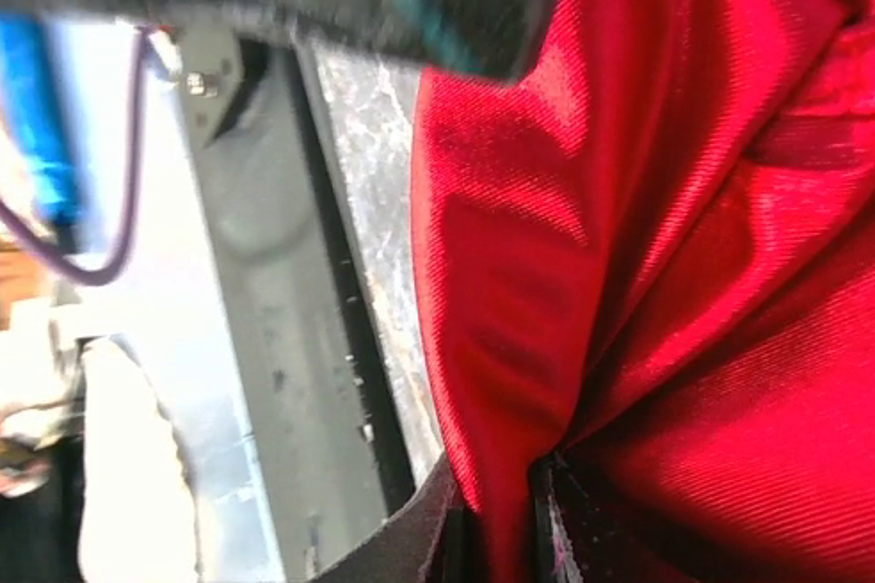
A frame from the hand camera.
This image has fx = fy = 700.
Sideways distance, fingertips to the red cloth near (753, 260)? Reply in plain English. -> The left/right gap between the gripper fingers and the red cloth near (753, 260) measures 3.6 centimeters right.
